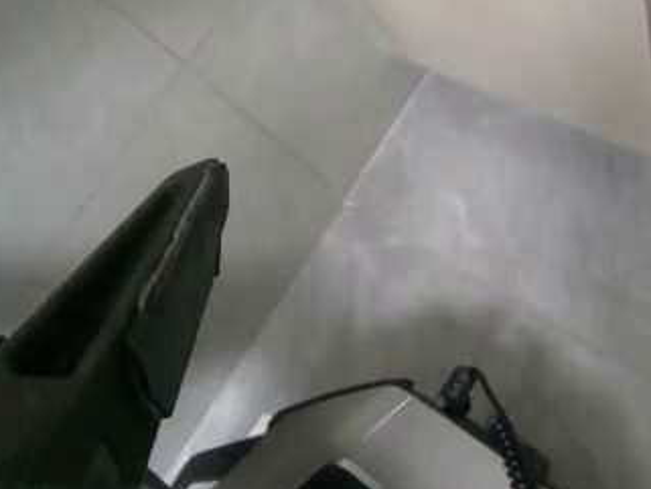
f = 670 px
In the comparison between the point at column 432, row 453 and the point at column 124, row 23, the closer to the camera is the point at column 124, row 23.
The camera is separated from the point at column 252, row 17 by 734 mm.
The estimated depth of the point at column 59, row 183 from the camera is 705 mm.
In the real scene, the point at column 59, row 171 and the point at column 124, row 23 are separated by 162 mm, point to point.
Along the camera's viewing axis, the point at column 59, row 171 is 701 mm out.
